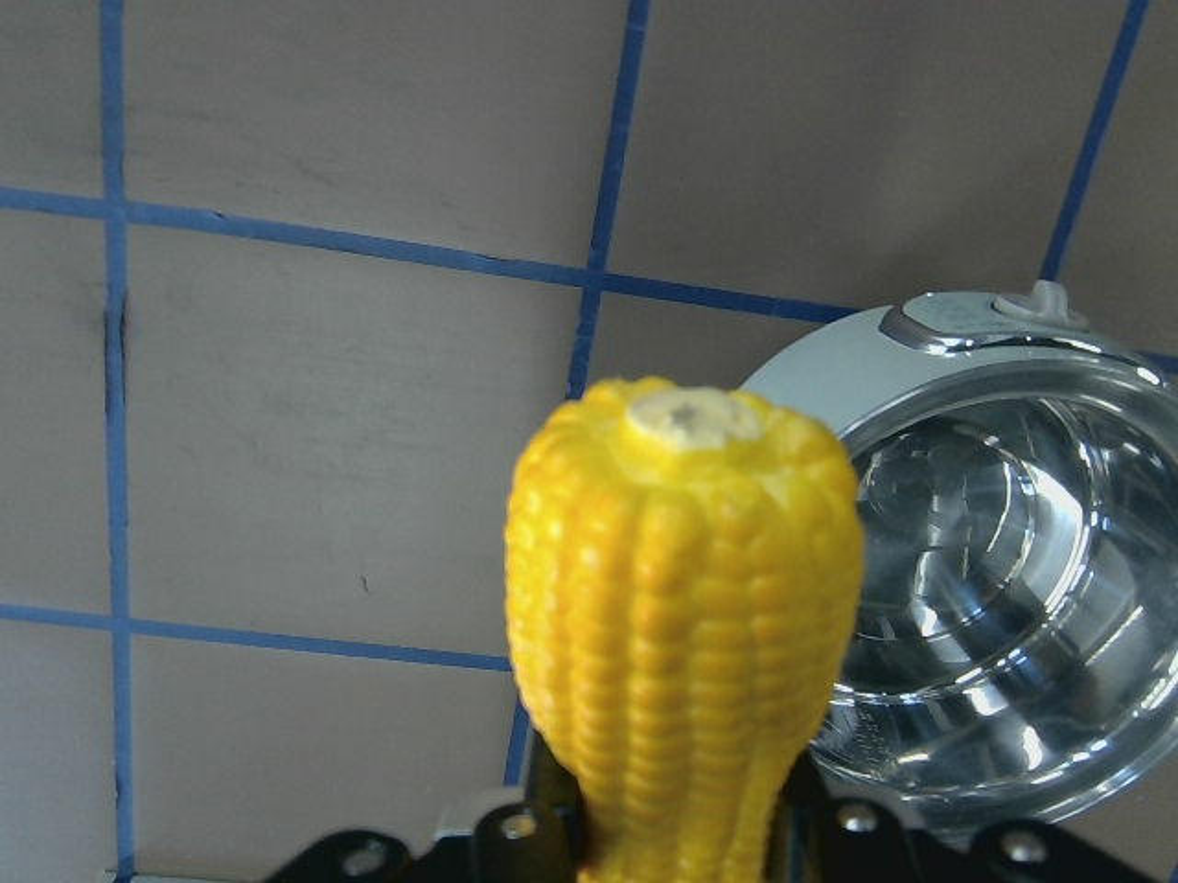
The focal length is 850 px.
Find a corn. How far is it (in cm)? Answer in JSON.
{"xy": [685, 541], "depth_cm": 10.1}
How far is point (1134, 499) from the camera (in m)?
0.41
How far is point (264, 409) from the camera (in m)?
0.46
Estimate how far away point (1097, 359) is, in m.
0.34
